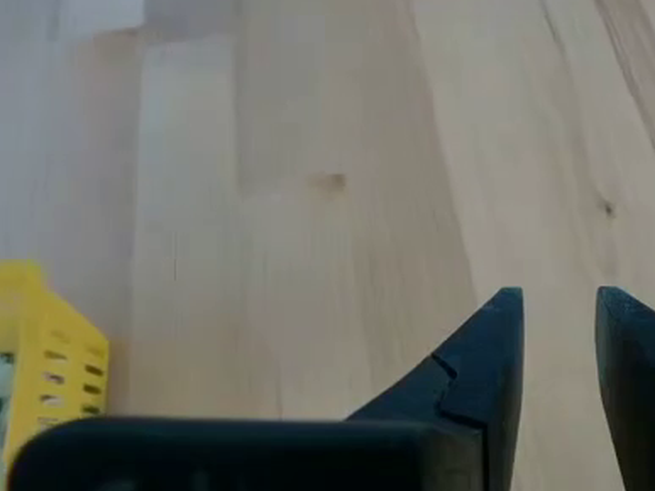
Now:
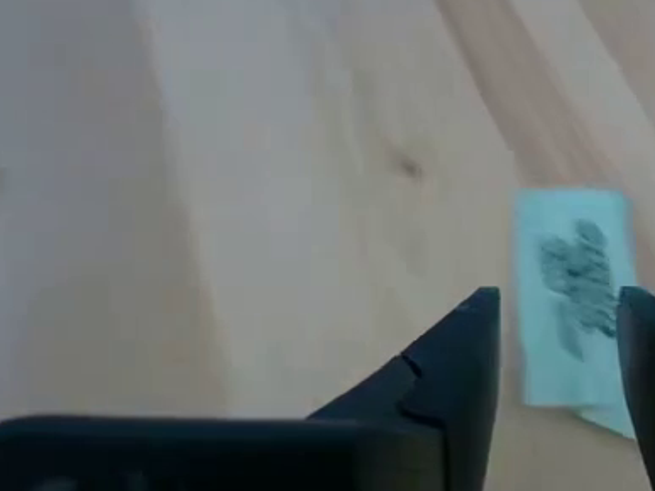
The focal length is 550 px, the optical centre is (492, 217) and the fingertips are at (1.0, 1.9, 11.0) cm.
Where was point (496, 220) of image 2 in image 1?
out of view
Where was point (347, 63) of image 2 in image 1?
[565, 127]
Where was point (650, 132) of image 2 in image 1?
out of view
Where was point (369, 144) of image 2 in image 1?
[579, 188]
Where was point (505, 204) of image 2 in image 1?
out of view
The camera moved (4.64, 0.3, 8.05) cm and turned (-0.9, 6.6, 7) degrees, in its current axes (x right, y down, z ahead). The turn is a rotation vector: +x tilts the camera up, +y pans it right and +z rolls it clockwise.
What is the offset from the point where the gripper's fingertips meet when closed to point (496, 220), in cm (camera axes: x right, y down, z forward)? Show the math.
Match in image 1: out of view, so can't triangulate
Depth ≈ 16.1 cm
Right of the camera = (x - centre x) · depth / focal length = (496 - 492) · 16.1 / 550 = 0.1 cm
Down from the camera = (y - centre y) · depth / focal length = (220 - 217) · 16.1 / 550 = 0.1 cm
From the fingertips = (right, down, depth) - fingertips = (0.1, 0.1, 16.1) - (1.0, 1.9, 11.0) = (-0.9, -1.8, 5.1) cm
If I closed now, would that point be between the fingertips? no
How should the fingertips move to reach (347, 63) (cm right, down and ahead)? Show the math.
Match in image 1: (565, 127)
Lens distortion: small
Without the rotation = (565, 127) rotated by (0.9, -6.6, -7) degrees = (490, 114)
Disparity in x = 490 - 347 = 143 px
Pixels from centre = 490 - 492 = -2 px
Depth = (focal length · move right - pixels from centre · move ahead) / disparity = (550 · 4.64 - (-2) · 8.05) / 143 = (2552 - (-16.1)) / 143 = 2568.1 / 143 = 18.0 cm
Right of the camera = (x - centre x) · depth / focal length = (347 - 492) · 18.0 / 550 = -4.7 cm
Down from the camera = (y - centre y) · depth / focal length = (63 - 217) · 18.0 / 550 = -5.0 cm
From the fingertips = (right, down, depth) - fingertips = (-4.7, -5.0, 18.0) - (1.0, 1.9, 11.0) = (-5.7, -6.9, 7.0) cm
If I closed now, would that point be between the fingertips? no
